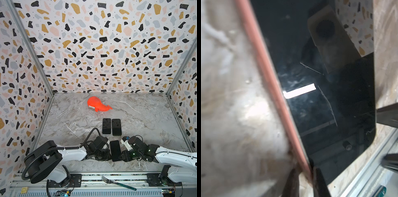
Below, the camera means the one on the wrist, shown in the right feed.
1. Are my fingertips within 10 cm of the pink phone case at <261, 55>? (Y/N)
Y
